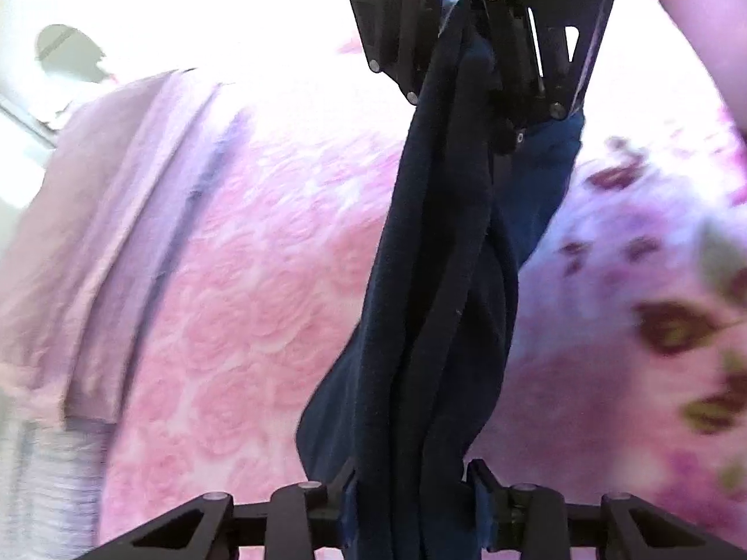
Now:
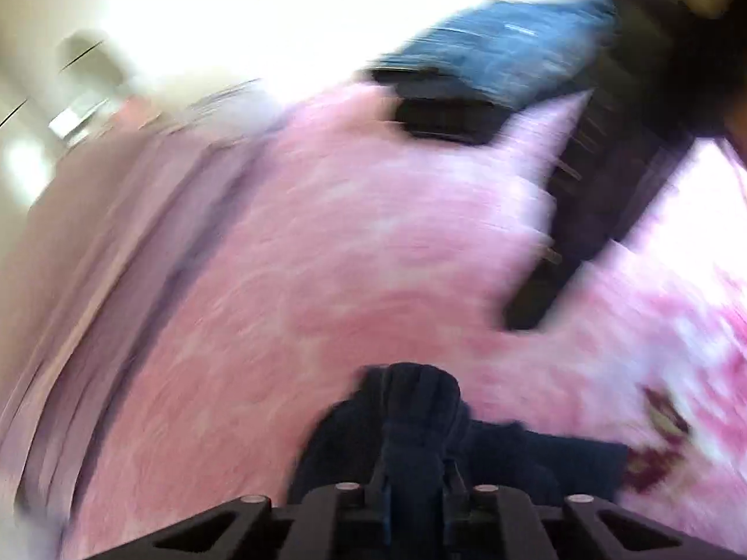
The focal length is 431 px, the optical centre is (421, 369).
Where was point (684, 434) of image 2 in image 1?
[646, 156]
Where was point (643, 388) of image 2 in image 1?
[613, 140]
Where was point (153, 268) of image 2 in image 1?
[176, 189]
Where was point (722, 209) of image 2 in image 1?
[647, 52]
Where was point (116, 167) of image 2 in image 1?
[132, 107]
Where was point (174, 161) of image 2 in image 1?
[187, 96]
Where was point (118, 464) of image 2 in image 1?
[170, 348]
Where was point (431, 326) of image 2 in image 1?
hidden
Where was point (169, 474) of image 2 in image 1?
[234, 322]
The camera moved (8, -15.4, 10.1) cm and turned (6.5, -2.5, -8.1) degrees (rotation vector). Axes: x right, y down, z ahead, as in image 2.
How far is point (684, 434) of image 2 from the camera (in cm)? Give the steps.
Match in image 1: (646, 156)
Lens distortion: too large to triangulate
Depth ≈ 20.5 cm
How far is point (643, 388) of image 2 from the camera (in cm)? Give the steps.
Match in image 1: (613, 140)
Lens distortion: too large to triangulate
Depth ≈ 23.1 cm
